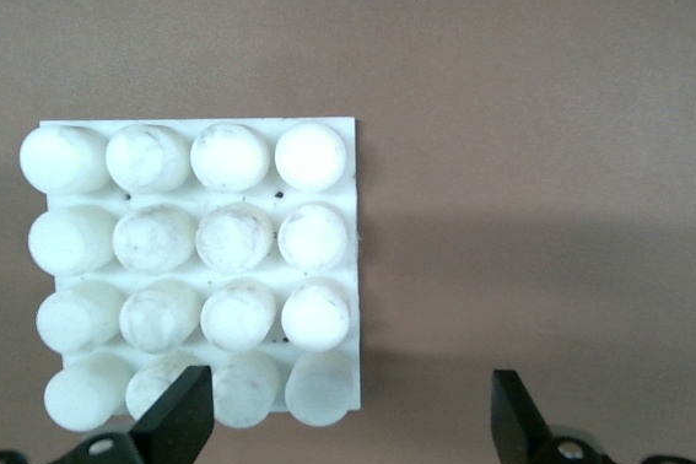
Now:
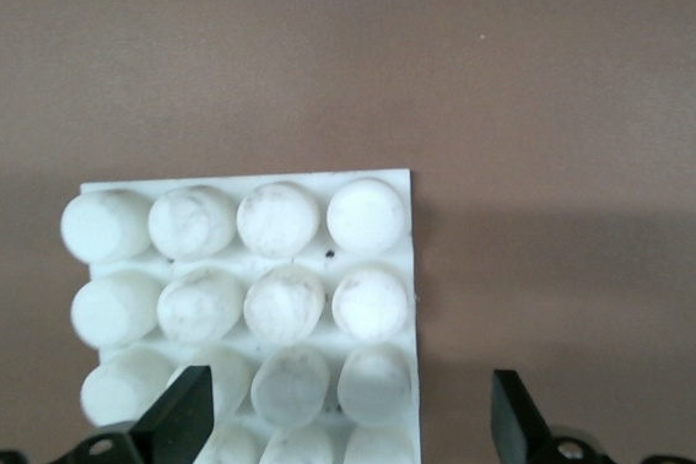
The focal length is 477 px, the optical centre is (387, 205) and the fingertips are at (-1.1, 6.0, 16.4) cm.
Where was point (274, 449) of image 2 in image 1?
[221, 372]
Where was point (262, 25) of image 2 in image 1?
out of view
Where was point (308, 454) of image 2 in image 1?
[254, 376]
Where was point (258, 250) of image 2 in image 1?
[210, 184]
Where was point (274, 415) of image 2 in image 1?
[222, 341]
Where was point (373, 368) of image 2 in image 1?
[315, 296]
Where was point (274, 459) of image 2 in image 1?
[221, 380]
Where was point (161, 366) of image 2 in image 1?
[116, 295]
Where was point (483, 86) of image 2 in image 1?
[424, 44]
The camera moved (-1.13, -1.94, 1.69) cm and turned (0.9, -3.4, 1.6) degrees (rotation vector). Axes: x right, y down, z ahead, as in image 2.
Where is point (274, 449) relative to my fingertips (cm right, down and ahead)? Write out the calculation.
In image 1: (221, 372)
Lens distortion: small
Without the rotation = (221, 372) rotated by (-0.9, 3.4, -1.6) degrees = (256, 381)
Parallax in y = 381 - 449 = -68 px
Pixels from centre = 381 - 205 = 176 px
Depth = (focal length * move down - pixels from centre * move ahead) / parallax = (477 * (-1.94) - 176 * 1.69) / (-68) = (-925.38 - 297.44) / (-68) = -1222.82 / (-68) = 18.0 cm
Right of the camera ~ -4.3 cm
Down from the camera ~ 9.4 cm
Offset = (right, down, depth) - fingertips = (-4.3, 9.4, 18.0) - (-1.1, 6.0, 16.4) = (-3.2, 3.4, 1.6) cm
Between the fingers? no
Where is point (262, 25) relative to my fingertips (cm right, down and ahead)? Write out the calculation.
In image 1: out of view, so can't triangulate
Depth ~ 18.0 cm
Right of the camera = (x - centre x) * depth / focal length = (262 - 387) * 18.0 / 477 = -4.7 cm
Down from the camera = (y - centre y) * depth / focal length = (25 - 205) * 18.0 / 477 = -6.8 cm
Offset = (right, down, depth) - fingertips = (-4.7, -6.8, 18.0) - (-1.1, 6.0, 16.4) = (-3.6, -12.8, 1.6) cm
Between the fingers? no
